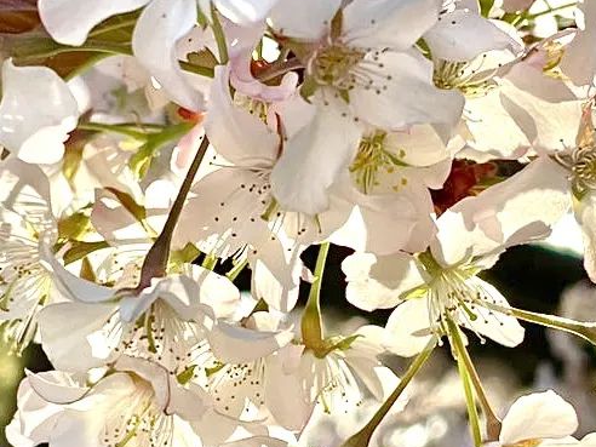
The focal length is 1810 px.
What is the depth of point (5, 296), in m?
0.28
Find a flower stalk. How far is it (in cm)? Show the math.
Pixel: (167, 231)
Opposite edges: (142, 290), (206, 137)
Size in the image = sqrt((206 - 142)^2 + (290 - 137)^2) = 166 px
Real size: about 2.3 cm
Depth = focal length * real size / size in the image = 1810 * 2.3 / 166 = 25.1 cm
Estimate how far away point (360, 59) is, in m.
0.23
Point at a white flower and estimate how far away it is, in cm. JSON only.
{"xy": [361, 76], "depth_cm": 22.8}
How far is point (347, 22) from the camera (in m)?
0.23
